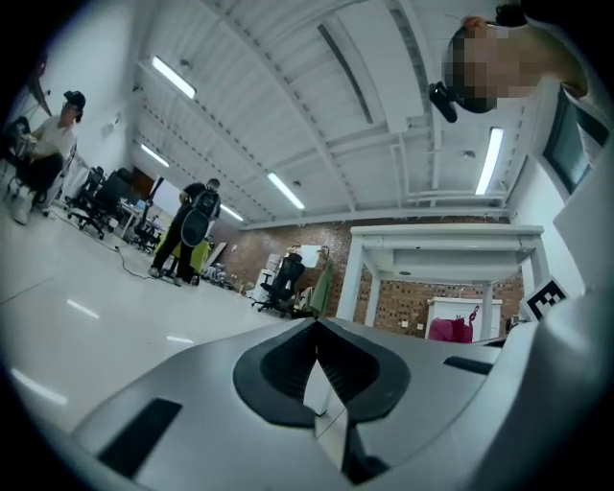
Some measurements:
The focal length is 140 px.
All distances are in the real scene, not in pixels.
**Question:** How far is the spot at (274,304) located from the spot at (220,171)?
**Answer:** about 402.2 cm

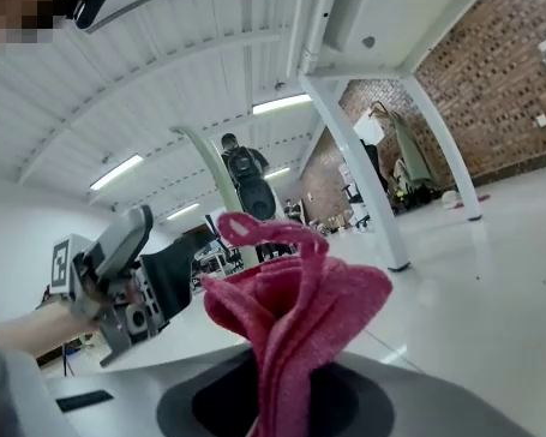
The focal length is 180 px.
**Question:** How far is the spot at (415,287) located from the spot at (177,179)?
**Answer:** about 540.9 cm

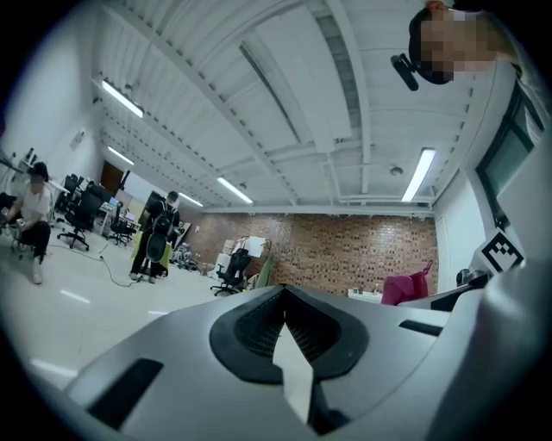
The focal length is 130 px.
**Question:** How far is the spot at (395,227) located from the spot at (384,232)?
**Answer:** about 28.4 cm

